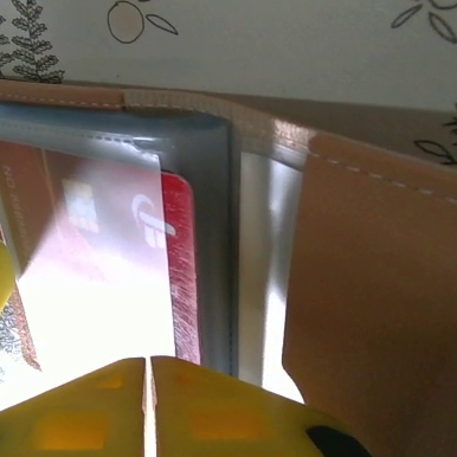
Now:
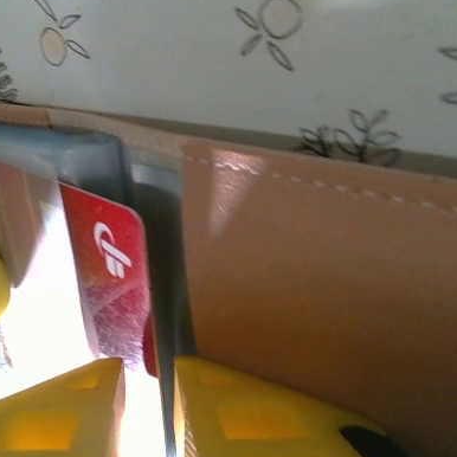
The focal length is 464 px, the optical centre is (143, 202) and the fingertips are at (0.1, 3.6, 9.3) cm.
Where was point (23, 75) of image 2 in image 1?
[75, 54]
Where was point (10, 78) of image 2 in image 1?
[55, 59]
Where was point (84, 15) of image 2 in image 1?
out of view
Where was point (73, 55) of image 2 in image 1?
[155, 31]
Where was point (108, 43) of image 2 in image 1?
[207, 17]
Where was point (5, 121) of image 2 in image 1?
[56, 104]
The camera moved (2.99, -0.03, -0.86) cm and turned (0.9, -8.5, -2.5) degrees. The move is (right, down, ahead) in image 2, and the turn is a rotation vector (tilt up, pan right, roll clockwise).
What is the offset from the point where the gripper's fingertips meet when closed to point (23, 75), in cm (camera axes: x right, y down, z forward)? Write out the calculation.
In image 1: (75, 54)
Lens distortion: small
Without the rotation = (75, 54) rotated by (-0.9, 8.5, 2.5) degrees = (151, 62)
Parallax in x = 151 - 23 = 128 px
Pixels from centre = 151 - 143 = 8 px
Depth = (focal length * move right - pixels from centre * move ahead) / parallax = (464 * 2.99 - 8 * (-0.86)) / 128 = (1387.36 - (-6.88)) / 128 = 1394.24 / 128 = 10.9 cm
Right of the camera = (x - centre x) * depth / focal length = (23 - 143) * 10.9 / 464 = -2.8 cm
Down from the camera = (y - centre y) * depth / focal length = (75 - 202) * 10.9 / 464 = -3.0 cm
From the fingertips = (right, down, depth) - fingertips = (-2.8, -3.0, 10.9) - (0.1, 3.6, 9.3) = (-2.9, -6.6, 1.6) cm
Would closing now pinch that exact spot? no
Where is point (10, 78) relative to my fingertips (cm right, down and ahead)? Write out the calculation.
In image 1: (55, 59)
Lens distortion: small
Without the rotation = (55, 59) rotated by (-0.9, 8.5, 2.5) degrees = (131, 67)
Parallax in x = 131 - 10 = 121 px
Pixels from centre = 131 - 143 = -12 px
Depth = (focal length * move right - pixels from centre * move ahead) / parallax = (464 * 2.99 - (-12) * (-0.86)) / 121 = (1387.36 - 10.32) / 121 = 1377.04 / 121 = 11.4 cm
Right of the camera = (x - centre x) * depth / focal length = (10 - 143) * 11.4 / 464 = -3.3 cm
Down from the camera = (y - centre y) * depth / focal length = (78 - 202) * 11.4 / 464 = -3.0 cm
From the fingertips = (right, down, depth) - fingertips = (-3.3, -3.0, 11.4) - (0.1, 3.6, 9.3) = (-3.4, -6.6, 2.1) cm
Would closing now pinch that exact spot? no
